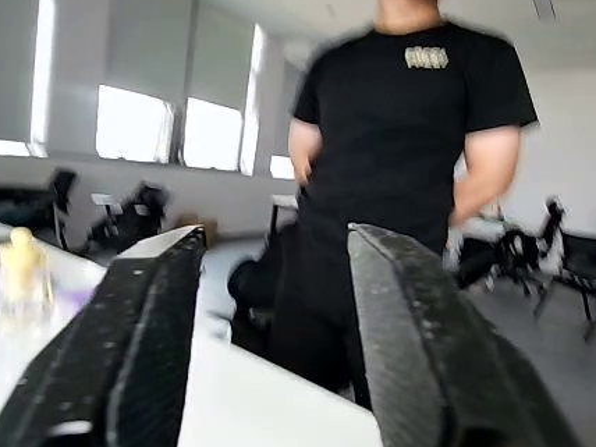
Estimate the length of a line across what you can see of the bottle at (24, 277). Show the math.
Actual size ≈ 18.2 cm
Opposite edges: (24, 229), (24, 326)
Apparent size = 326 - 229 = 97 px
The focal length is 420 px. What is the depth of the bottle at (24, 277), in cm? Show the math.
Distance from the camera = focal length × actual size / apparent size = 420 × 18.2 / 97 = 78.8 cm
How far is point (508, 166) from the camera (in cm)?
84.7
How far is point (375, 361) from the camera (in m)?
0.076
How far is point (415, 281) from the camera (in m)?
0.069
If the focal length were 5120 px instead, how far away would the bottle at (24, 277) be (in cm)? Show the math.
Distance from the camera = focal length × actual size / apparent size = 5120 × 18.2 / 97 = 960.7 cm
